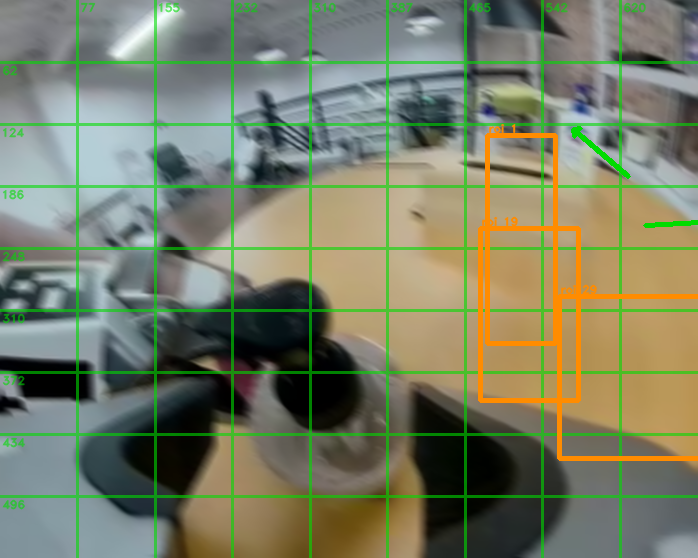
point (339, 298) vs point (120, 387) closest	point (120, 387)
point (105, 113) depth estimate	208.2 cm
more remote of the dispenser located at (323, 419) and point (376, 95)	point (376, 95)
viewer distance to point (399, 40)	344.9 cm
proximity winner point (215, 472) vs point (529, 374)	point (215, 472)
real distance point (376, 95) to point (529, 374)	284.1 cm
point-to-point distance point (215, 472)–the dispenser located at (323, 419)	15.8 cm
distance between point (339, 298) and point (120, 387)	24.2 cm
